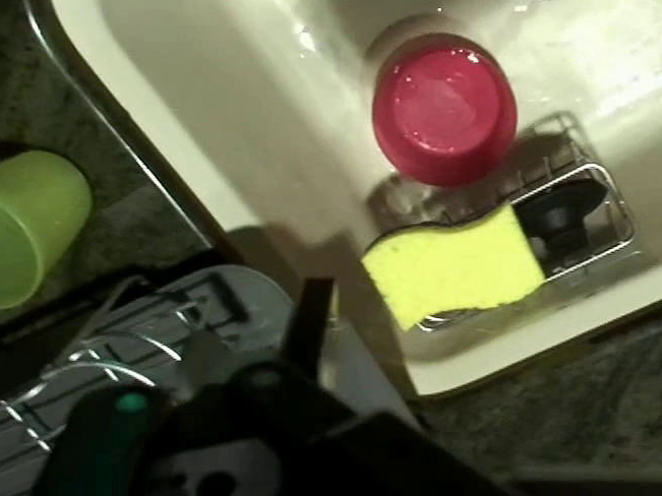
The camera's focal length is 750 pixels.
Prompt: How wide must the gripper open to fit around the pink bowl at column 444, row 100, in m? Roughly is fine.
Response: The pink bowl at column 444, row 100 measures 0.12 m across.

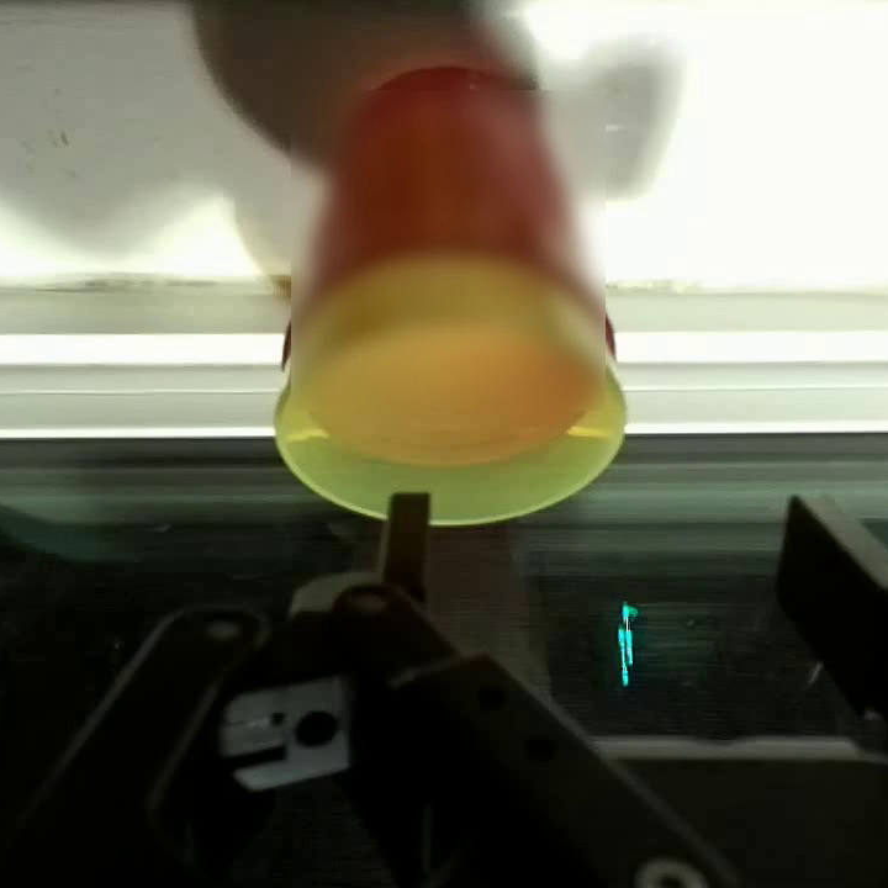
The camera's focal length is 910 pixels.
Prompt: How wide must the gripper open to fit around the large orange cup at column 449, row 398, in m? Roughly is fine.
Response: The large orange cup at column 449, row 398 measures 0.06 m across.

